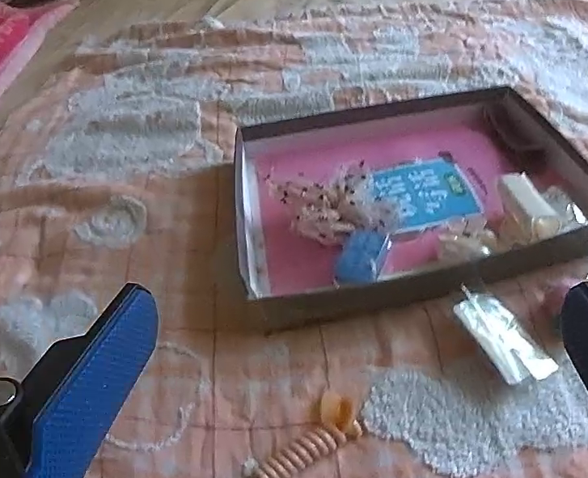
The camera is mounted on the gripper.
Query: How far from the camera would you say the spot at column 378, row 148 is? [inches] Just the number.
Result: 19.3
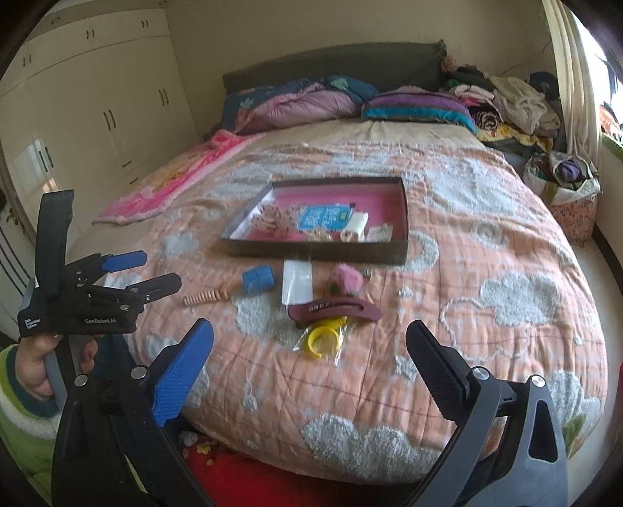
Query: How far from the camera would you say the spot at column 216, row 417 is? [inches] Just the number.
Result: 9.2
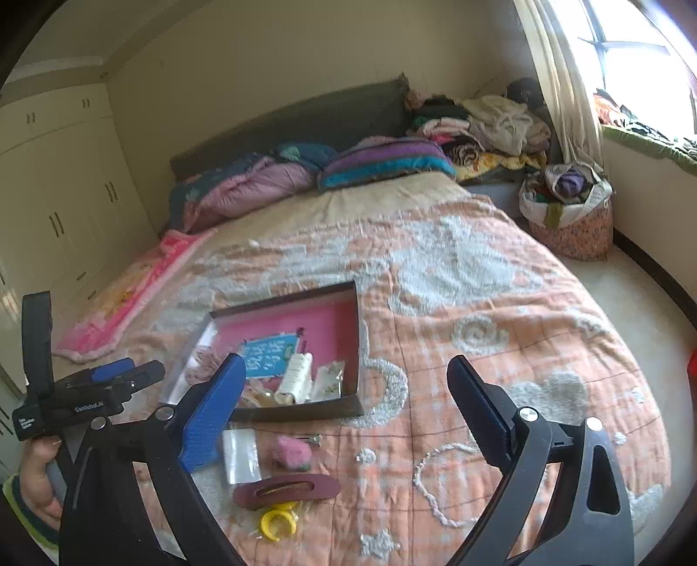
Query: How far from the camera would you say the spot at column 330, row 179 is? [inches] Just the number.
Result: 46.2
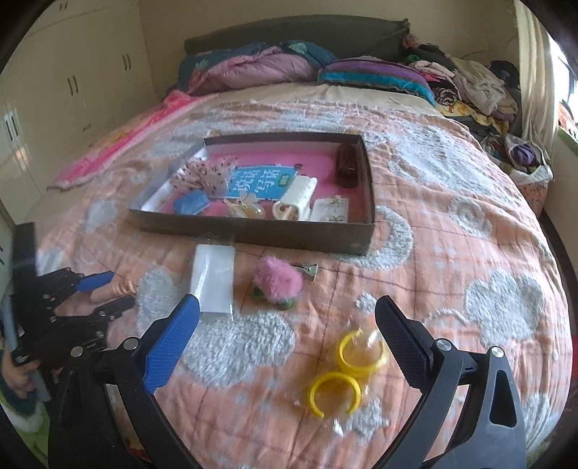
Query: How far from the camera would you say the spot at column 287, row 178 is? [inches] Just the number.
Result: 11.9
